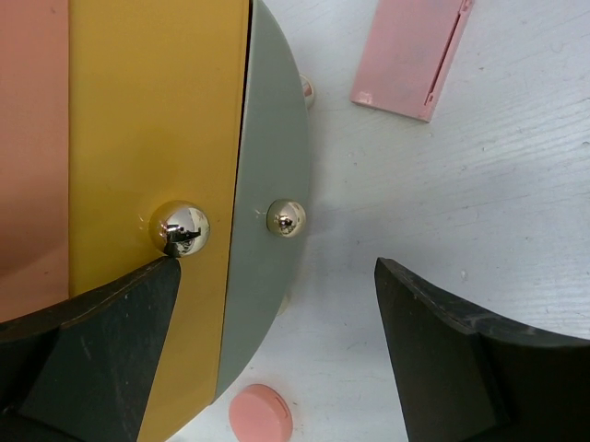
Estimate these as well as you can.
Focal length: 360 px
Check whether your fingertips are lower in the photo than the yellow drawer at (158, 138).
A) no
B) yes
B
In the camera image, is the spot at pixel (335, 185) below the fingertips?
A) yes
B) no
B
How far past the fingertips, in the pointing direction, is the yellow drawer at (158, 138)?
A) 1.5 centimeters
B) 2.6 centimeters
B
